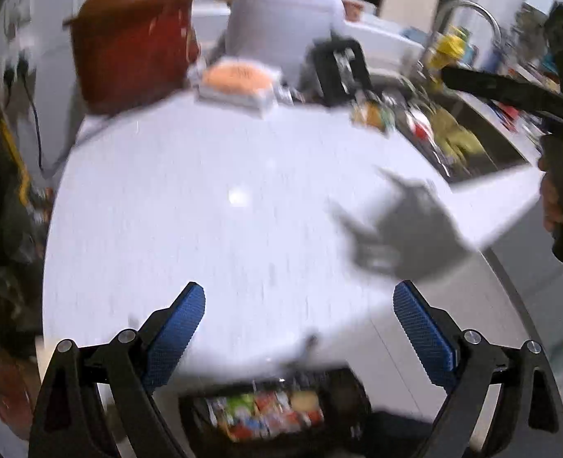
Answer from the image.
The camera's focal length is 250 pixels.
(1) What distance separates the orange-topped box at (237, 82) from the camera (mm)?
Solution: About 305mm.
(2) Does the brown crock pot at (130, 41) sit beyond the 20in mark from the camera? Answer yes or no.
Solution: No.
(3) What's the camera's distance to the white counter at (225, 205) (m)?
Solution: About 0.228m.
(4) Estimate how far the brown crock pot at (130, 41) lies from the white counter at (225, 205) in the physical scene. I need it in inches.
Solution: About 10.4in.
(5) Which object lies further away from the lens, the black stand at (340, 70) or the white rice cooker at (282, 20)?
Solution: The black stand.
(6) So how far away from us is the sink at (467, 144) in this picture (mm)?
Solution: About 434mm.
